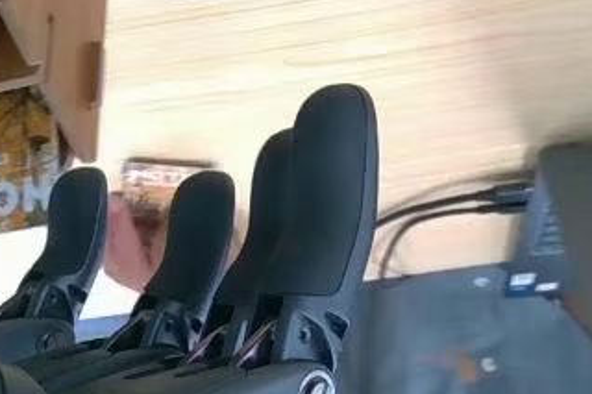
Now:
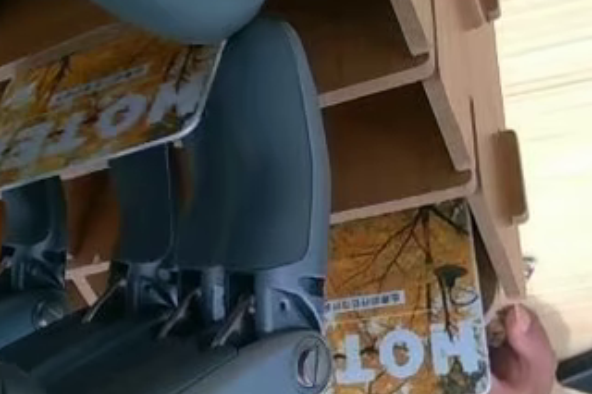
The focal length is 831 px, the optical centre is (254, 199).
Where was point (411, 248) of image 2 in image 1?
[13, 124]
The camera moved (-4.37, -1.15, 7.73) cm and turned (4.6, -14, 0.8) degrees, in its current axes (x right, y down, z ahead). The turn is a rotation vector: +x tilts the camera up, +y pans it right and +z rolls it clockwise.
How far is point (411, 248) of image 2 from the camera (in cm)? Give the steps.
Match in image 1: (13, 124)
Lens distortion: small
With the camera's turn undone = (13, 124) rotated by (-4.6, 14, -0.8) degrees = (223, 195)
Shift in x = 223 - 411 = -188 px
Pixels from centre = 223 - 254 = -31 px
Depth = (focal length * move right - pixels from centre * move ahead) / shift = (831 * (-4.37) - (-31) * 7.73) / (-188) = (-3631.47 - (-239.63)) / (-188) = -3391.84 / (-188) = 18.0 cm
